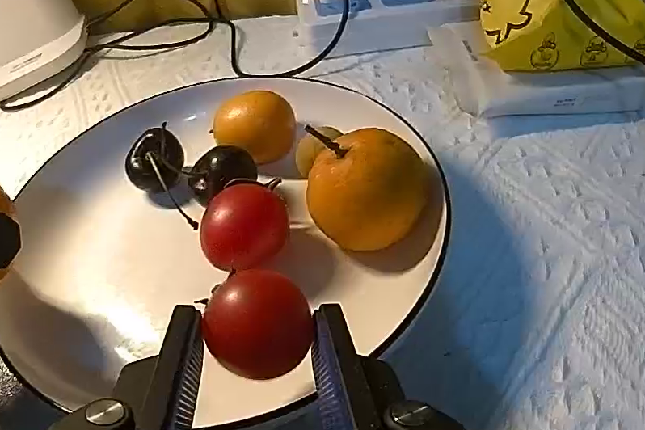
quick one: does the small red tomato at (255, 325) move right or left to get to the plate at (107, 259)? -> left
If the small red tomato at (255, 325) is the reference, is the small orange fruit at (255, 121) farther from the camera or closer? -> farther
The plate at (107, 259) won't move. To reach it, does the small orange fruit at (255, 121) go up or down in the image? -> down
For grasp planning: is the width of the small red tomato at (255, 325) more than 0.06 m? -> no
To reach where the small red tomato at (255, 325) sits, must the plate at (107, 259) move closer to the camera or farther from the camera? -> closer
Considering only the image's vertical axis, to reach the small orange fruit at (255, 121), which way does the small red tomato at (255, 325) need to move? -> up
